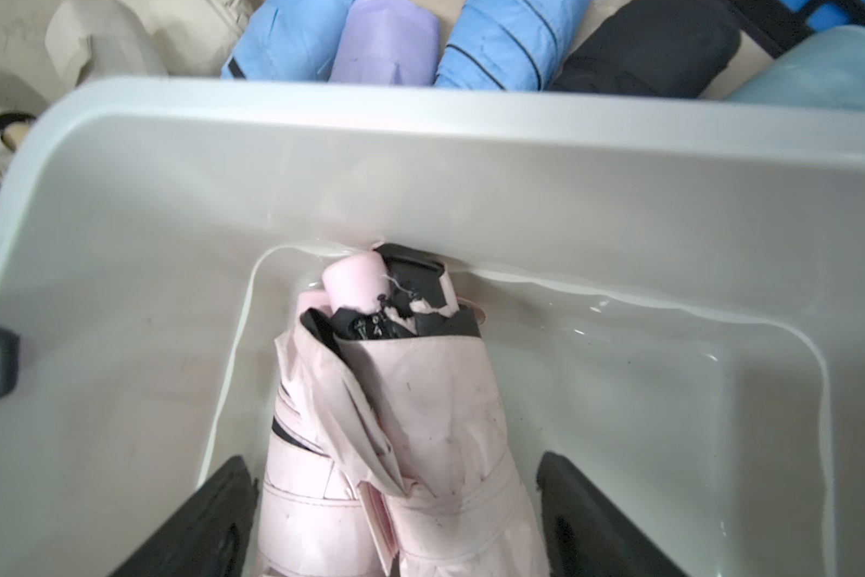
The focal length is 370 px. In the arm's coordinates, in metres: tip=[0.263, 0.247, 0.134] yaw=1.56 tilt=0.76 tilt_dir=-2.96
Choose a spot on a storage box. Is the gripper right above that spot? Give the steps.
Storage box: pixel (725, 375)
Where the gripper would land: (417, 454)
Error right in the picture ≈ 0.150 m
Error up in the picture ≈ 0.029 m
Picture right, in the arm's axes = (cos(yaw), sin(yaw)) = (cos(1.56), sin(1.56)) = (0.011, 1.000)
Picture up, in the arm's axes = (-sin(yaw), cos(yaw)) = (-1.000, 0.011)
Move = error right · picture right + error up · picture up = 0.150 · (0.011, 1.000) + 0.029 · (-1.000, 0.011) = (-0.027, 0.150) m
Target = tip + move = (0.263, 0.247) + (-0.027, 0.150) = (0.236, 0.397) m
Distance to move = √((-0.027)² + 0.150²) = 0.152 m
Lined up (within 0.02 m)? 0.152 ≥ 0.02, so no
